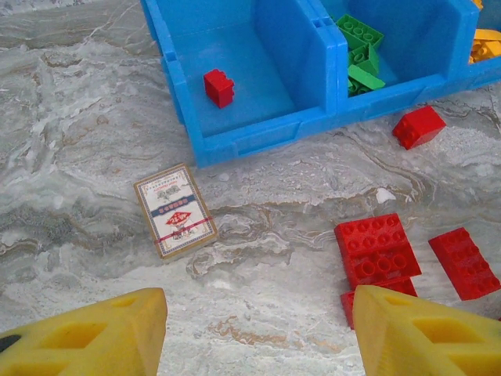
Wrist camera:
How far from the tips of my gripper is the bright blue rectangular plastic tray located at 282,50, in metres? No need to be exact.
Approximately 0.34 metres.
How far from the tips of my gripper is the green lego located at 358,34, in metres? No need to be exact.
Approximately 0.43 metres.
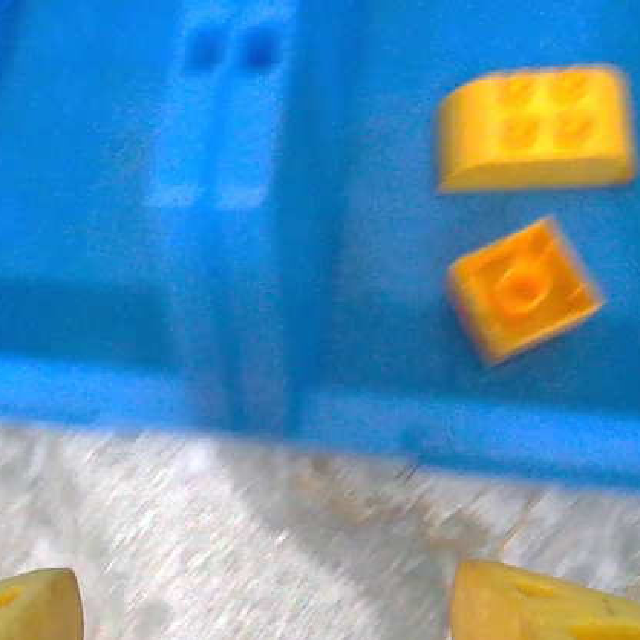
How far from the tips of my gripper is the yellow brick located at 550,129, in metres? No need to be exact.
Approximately 0.18 metres.
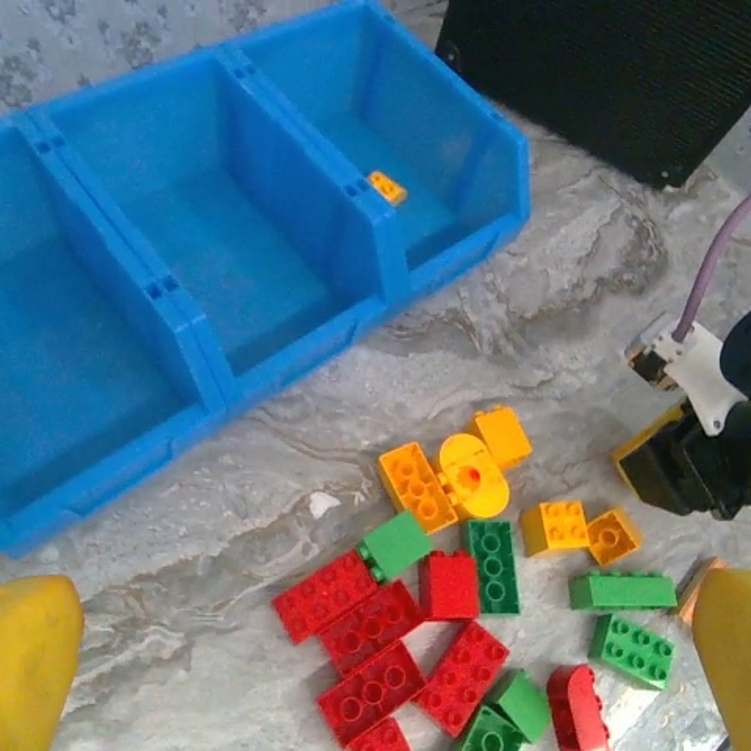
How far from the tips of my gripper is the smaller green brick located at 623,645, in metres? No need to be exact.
Approximately 0.39 metres.
